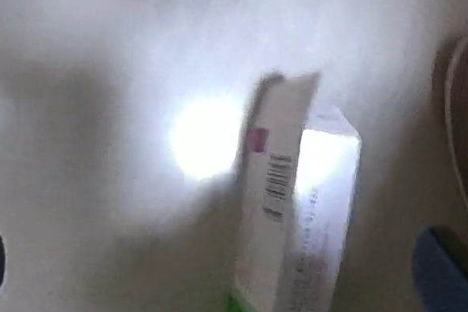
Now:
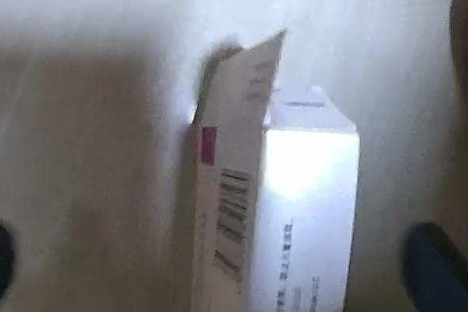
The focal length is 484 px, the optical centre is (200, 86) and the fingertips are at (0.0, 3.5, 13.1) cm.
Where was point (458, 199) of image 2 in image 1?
[427, 194]
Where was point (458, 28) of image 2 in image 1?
[438, 73]
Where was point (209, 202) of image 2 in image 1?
[259, 176]
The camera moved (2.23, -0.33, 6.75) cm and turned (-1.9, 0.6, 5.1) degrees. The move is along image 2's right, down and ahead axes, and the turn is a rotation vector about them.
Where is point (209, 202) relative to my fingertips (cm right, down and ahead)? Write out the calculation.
Match in image 1: (259, 176)
Lens distortion: small
With the camera's turn undone = (259, 176) rotated by (1.9, -0.6, -5.1) degrees = (261, 154)
Parallax in x = 261 - 209 = 52 px
Pixels from centre = 261 - 200 = 61 px
Depth = (focal length * move right - pixels from centre * move ahead) / parallax = (484 * 2.23 - 61 * 6.75) / 52 = (1079.32 - 411.75) / 52 = 667.57 / 52 = 12.8 cm
Right of the camera = (x - centre x) * depth / focal length = (209 - 200) * 12.8 / 484 = 0.2 cm
Down from the camera = (y - centre y) * depth / focal length = (202 - 86) * 12.8 / 484 = 3.1 cm
From the fingertips = (right, down, depth) - fingertips = (0.2, 3.1, 12.8) - (0.0, 3.5, 13.1) = (0.2, -0.4, -0.3) cm
Is that point where the fingertips would close? yes
